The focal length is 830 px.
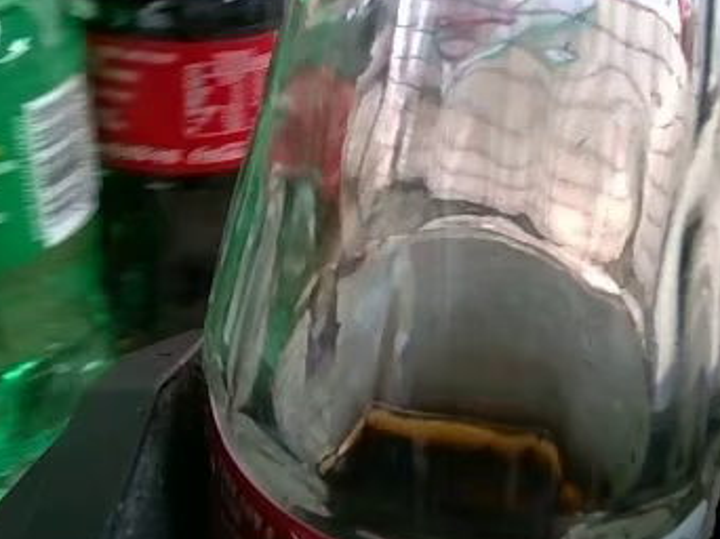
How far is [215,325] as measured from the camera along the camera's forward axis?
0.07m

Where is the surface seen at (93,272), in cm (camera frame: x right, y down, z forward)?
(-6.2, 0.1, 19.6)

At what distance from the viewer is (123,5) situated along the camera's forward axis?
19.5cm

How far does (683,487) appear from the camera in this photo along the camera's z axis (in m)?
0.07

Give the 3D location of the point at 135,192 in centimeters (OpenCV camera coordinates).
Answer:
(-5.8, -2.0, 21.7)

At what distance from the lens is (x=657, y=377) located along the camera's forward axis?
6.3 cm

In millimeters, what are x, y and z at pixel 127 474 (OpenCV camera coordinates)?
(-19, 16, 66)

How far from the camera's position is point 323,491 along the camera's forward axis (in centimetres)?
6.4

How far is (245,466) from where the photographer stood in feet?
0.22

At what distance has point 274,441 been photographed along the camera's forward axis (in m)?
0.07

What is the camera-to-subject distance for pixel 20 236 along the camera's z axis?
0.17m

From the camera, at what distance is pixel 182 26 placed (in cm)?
19.8

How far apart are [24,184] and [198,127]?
5.6 centimetres
